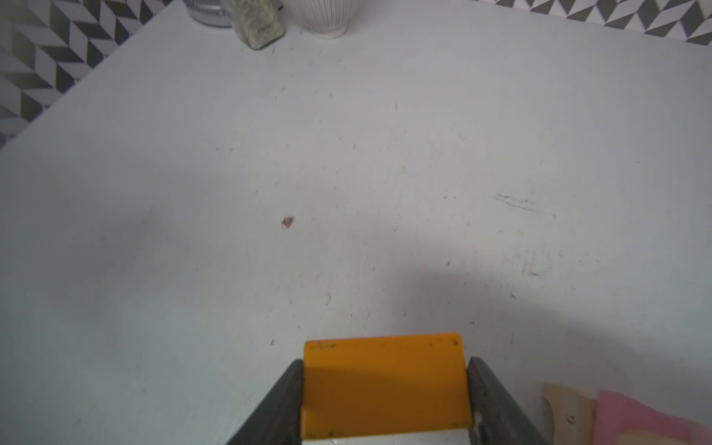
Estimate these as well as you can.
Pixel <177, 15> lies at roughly 35 cm from the camera.
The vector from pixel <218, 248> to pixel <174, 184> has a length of 9 cm.
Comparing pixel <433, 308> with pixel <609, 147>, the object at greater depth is pixel <609, 147>.
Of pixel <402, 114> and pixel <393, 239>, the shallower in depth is pixel <393, 239>.
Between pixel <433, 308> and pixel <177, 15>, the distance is 50 cm.
